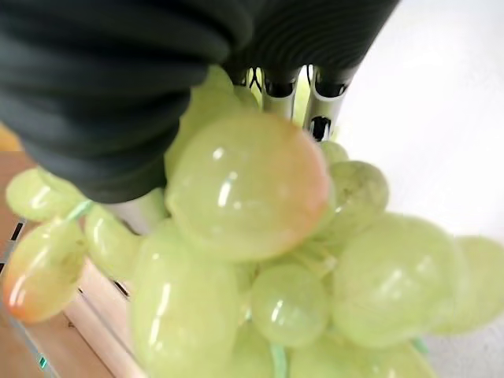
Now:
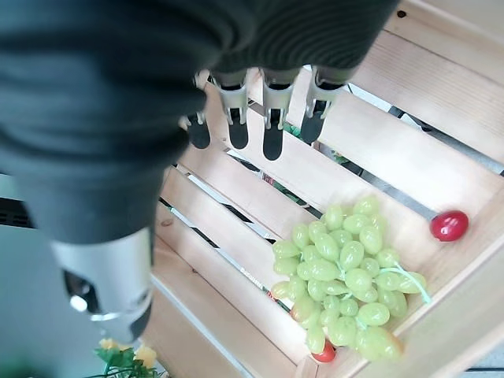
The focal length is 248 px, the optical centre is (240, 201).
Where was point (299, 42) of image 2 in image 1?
on the gripper
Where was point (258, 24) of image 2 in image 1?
on the gripper
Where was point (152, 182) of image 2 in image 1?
on the gripper
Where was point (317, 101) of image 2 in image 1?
on the gripper
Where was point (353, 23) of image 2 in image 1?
on the gripper
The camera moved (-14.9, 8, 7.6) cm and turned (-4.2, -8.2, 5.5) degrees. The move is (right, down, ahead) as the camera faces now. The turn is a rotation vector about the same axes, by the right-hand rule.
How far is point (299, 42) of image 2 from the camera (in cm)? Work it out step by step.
Match in image 1: it moves with the camera, so can't triangulate
Depth ≈ 7.4 cm
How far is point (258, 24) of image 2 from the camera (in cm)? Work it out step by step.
Match in image 1: it moves with the camera, so can't triangulate
Depth ≈ 6.4 cm
